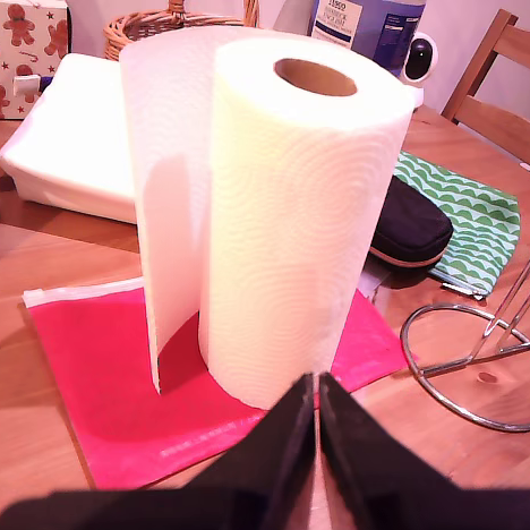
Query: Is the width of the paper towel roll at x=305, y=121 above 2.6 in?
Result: yes
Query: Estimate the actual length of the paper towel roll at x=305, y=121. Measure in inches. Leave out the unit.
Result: 8.3
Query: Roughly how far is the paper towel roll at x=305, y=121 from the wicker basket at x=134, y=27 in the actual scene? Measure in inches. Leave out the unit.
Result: 18.1
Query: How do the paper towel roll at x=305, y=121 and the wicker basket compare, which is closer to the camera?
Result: paper towel roll
